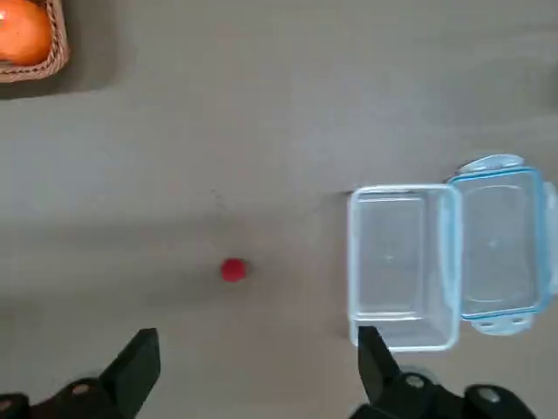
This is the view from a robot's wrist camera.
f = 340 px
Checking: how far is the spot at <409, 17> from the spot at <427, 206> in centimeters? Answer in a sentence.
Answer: Taking depth into account, the spot at <409, 17> and the spot at <427, 206> are 24.6 centimetres apart.
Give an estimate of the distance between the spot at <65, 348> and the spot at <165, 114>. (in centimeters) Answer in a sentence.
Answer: Measured in 3D, the distance from the spot at <65, 348> to the spot at <165, 114> is 36.3 centimetres.
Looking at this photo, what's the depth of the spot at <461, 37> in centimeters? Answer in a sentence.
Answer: Along the camera's viewing axis, the spot at <461, 37> is 43.4 centimetres out.
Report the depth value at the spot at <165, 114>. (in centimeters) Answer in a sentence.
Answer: Looking through the camera, the spot at <165, 114> is about 45.0 centimetres away.
